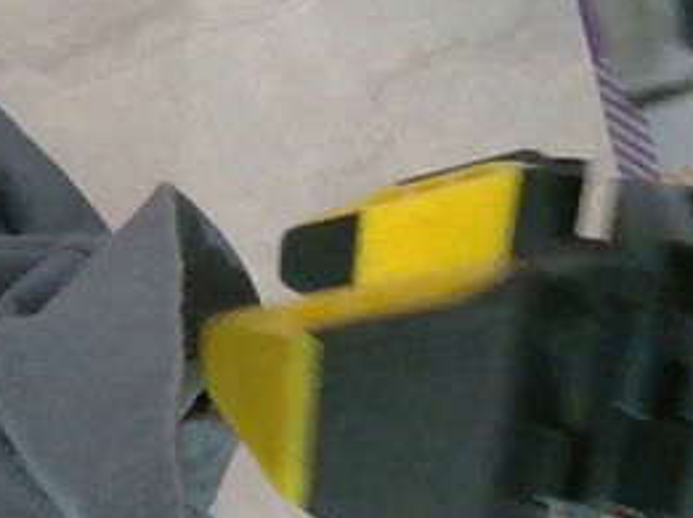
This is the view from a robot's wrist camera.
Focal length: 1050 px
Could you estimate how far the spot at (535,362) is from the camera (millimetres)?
178
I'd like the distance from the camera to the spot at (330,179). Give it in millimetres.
500
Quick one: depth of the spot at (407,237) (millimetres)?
262
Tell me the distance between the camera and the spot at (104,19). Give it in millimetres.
423
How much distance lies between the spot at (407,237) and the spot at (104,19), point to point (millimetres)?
217
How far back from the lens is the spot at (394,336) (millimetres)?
176
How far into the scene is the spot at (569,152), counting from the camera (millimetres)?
647
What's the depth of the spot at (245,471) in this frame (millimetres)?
435
